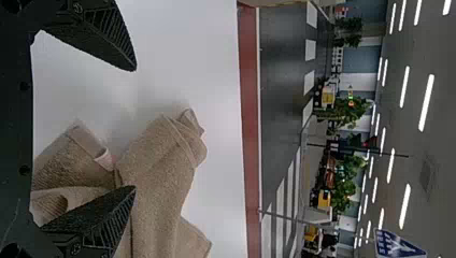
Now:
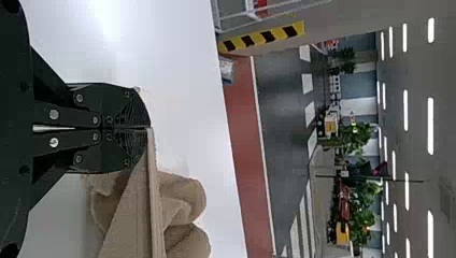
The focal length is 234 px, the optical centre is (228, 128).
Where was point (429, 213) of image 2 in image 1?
[408, 186]
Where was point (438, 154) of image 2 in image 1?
[427, 131]
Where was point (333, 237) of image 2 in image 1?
[315, 202]
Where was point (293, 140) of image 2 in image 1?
[288, 108]
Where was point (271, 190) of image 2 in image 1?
[263, 151]
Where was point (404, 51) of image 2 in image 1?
[415, 24]
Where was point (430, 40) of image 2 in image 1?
[445, 12]
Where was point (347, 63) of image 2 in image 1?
[353, 36]
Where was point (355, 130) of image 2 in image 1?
[351, 103]
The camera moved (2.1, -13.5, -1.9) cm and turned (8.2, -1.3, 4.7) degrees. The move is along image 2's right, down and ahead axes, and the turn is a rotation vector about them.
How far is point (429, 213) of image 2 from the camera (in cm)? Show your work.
Same point in image 1: (408, 186)
Lens distortion: small
Corrected for the turn = (408, 186) rotated by (-8.2, 1.3, -4.7) degrees = (431, 208)
Shift in y = 208 - 213 = -5 px, too small to triangulate
Depth ≈ 536.6 cm
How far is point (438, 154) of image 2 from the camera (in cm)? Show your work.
Same point in image 1: (427, 131)
Lens distortion: small
Corrected for the turn = (427, 131) rotated by (-8.2, 1.3, -4.7) degrees = (439, 148)
Shift in y = 148 - 154 = -6 px, too small to triangulate
Depth ≈ 486.4 cm
